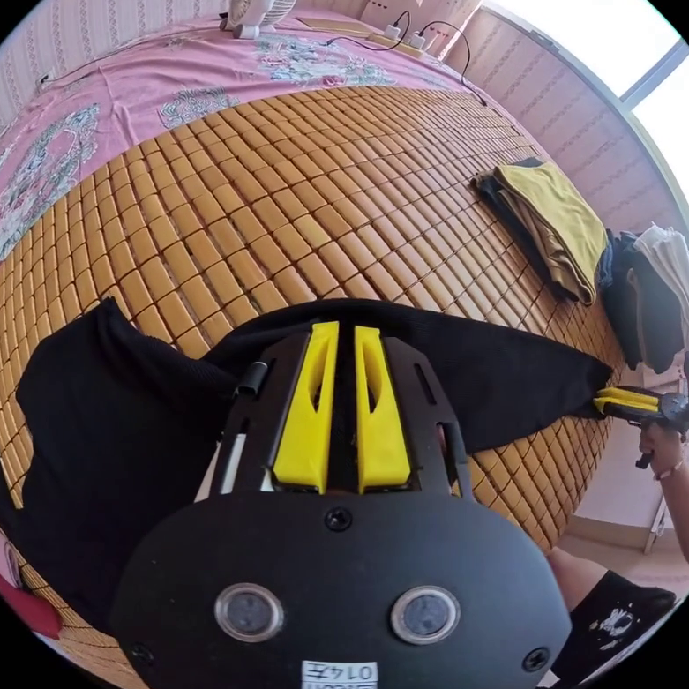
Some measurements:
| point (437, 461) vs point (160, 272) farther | Point (160, 272) |
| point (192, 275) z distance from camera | 18.6 cm |
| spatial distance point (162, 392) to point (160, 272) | 10.5 cm |
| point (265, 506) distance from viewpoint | 5.0 cm |
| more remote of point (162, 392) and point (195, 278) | Point (195, 278) |
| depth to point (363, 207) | 24.0 cm |
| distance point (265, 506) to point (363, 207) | 26.7 cm |
